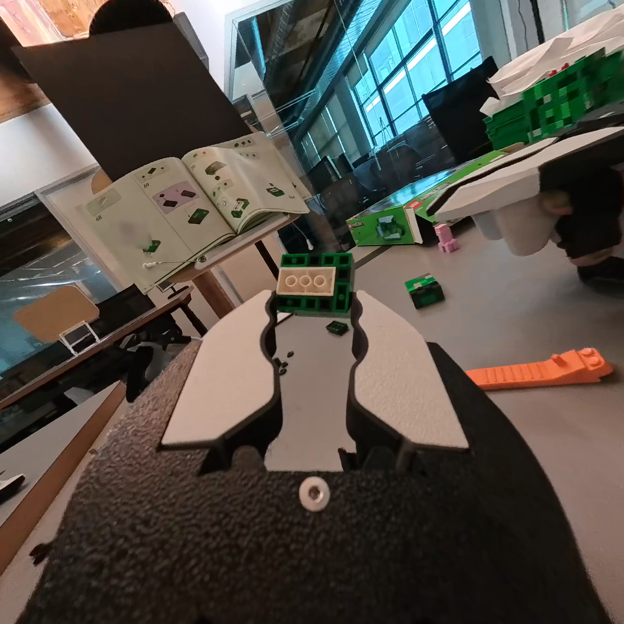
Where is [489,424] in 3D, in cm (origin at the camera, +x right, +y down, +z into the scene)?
(4.5, 2.8, 6.6)

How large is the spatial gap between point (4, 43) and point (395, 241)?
4.281 meters

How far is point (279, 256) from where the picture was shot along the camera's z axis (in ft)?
13.082

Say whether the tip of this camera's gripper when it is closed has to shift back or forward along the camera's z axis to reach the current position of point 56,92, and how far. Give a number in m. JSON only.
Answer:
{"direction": "forward", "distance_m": 0.292}

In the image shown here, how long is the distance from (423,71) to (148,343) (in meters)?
5.690

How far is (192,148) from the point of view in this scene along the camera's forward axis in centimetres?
49.7

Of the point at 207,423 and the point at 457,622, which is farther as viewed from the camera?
the point at 207,423

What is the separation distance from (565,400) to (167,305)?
1791 millimetres

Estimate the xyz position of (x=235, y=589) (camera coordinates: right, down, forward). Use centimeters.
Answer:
(-1.1, 4.1, 3.9)

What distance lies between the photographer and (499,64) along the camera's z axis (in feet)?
10.364

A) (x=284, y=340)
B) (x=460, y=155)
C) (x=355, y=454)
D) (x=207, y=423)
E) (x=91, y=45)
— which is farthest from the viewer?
(x=460, y=155)

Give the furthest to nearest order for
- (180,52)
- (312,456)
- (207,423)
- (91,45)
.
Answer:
(180,52) → (91,45) → (312,456) → (207,423)

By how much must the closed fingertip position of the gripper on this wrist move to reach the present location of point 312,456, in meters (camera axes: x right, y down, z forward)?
(0.000, 0.117, 0.051)

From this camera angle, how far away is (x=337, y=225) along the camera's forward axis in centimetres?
354.2

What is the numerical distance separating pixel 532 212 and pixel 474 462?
176 millimetres

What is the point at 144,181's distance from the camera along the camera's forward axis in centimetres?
44.3

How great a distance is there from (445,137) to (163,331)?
193.3cm

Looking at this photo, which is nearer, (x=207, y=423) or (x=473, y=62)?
(x=207, y=423)

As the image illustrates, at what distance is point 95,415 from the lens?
0.476 m

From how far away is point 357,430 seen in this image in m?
0.075

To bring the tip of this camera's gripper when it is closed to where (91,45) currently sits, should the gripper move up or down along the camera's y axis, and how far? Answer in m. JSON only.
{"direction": "up", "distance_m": 0.468}

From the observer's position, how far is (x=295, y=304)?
0.144 metres

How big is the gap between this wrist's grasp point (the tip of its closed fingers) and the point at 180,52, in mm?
691

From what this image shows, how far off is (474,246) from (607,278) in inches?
7.20

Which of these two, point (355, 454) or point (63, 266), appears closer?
point (355, 454)

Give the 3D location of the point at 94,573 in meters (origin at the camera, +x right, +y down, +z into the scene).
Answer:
(-0.034, 0.041, 0.041)

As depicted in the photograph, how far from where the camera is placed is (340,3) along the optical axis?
3.497 meters
